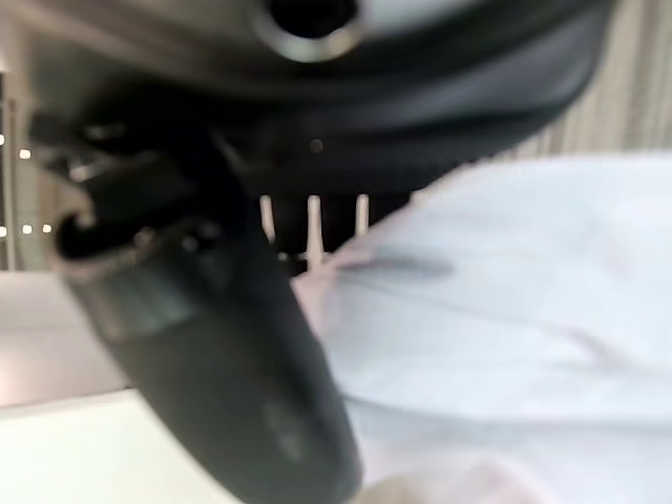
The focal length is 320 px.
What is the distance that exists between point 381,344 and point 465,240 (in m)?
0.04

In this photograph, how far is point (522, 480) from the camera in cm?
8.9

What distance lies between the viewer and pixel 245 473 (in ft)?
0.23

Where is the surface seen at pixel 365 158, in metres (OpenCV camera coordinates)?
(0.006, -0.020, 0.061)

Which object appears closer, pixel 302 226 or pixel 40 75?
pixel 40 75

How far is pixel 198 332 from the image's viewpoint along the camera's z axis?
0.180ft

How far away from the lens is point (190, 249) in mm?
48

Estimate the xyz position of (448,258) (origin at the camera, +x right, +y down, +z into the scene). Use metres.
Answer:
(0.032, -0.001, 0.088)

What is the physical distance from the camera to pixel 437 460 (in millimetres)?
91

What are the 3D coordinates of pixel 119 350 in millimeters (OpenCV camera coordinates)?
(-43, 17, 63)

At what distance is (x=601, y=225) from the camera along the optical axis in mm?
98

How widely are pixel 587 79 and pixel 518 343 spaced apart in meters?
0.07

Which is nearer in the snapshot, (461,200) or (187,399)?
(187,399)

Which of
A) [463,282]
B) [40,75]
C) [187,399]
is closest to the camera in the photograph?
[40,75]

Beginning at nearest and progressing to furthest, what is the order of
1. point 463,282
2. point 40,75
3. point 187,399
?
point 40,75, point 187,399, point 463,282

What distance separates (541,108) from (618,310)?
0.260 feet

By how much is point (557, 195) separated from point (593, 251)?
0.02 metres

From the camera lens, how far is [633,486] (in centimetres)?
8.5

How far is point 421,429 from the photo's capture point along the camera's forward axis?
9.0 centimetres

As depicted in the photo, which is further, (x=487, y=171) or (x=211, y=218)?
(x=487, y=171)

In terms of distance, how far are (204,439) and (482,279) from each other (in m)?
0.08

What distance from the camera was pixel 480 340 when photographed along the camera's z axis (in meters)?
0.09

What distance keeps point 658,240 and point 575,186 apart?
0.03 m
